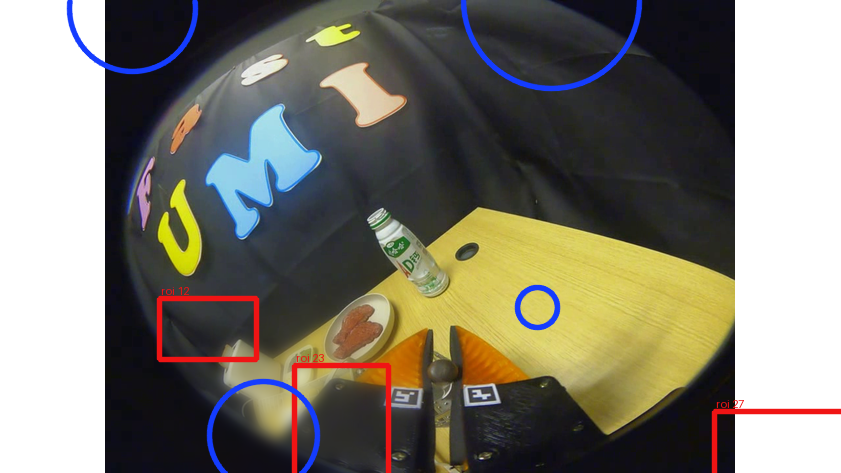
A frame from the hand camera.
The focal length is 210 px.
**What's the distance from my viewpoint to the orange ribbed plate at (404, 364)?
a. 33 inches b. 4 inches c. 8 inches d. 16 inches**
b. 4 inches

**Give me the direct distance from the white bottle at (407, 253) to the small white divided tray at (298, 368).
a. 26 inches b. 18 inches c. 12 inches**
b. 18 inches

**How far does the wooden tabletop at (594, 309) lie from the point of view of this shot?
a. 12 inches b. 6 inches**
b. 6 inches

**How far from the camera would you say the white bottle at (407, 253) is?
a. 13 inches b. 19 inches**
a. 13 inches

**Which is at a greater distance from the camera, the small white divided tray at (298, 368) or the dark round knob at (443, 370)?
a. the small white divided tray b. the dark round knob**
a. the small white divided tray

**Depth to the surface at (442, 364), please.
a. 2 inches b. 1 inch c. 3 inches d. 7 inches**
c. 3 inches

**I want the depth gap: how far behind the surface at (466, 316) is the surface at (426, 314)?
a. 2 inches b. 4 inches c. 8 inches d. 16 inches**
a. 2 inches

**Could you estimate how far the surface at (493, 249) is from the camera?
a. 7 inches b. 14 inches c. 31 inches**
b. 14 inches

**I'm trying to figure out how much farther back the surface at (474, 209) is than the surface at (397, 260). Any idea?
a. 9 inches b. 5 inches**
a. 9 inches

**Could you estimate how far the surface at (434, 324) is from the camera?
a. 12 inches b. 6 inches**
a. 12 inches

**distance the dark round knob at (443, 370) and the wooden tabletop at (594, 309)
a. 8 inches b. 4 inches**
a. 8 inches

